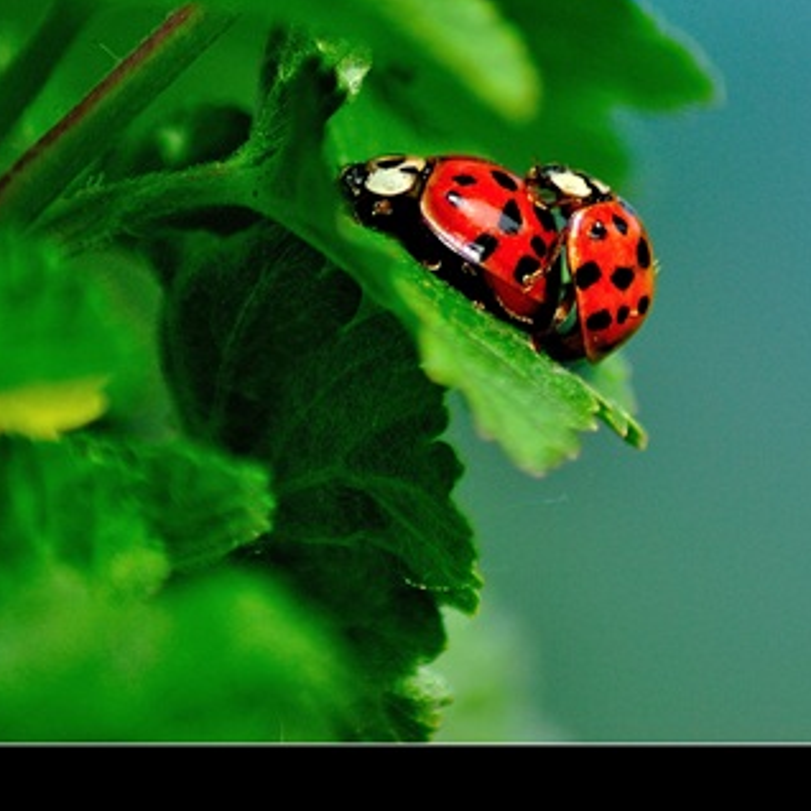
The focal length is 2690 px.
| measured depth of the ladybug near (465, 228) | 8 cm |
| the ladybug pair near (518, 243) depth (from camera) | 8 cm |
